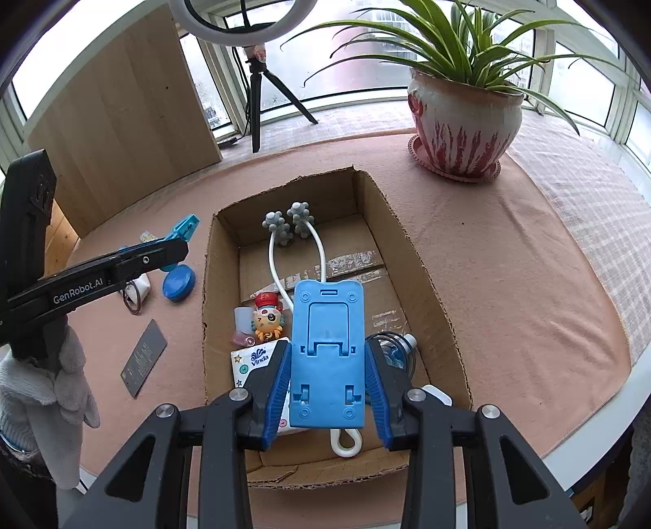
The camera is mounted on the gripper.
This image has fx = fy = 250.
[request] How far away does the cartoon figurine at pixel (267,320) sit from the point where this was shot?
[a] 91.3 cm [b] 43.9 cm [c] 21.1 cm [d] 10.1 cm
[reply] c
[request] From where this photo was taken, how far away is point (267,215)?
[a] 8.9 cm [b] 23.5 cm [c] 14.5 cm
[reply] b
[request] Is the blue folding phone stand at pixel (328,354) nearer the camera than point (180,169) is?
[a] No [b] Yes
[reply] b
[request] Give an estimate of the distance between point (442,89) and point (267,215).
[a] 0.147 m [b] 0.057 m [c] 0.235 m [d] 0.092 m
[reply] c
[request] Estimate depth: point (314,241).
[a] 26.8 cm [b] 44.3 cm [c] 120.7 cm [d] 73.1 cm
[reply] a
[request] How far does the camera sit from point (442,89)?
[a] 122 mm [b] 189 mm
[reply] b
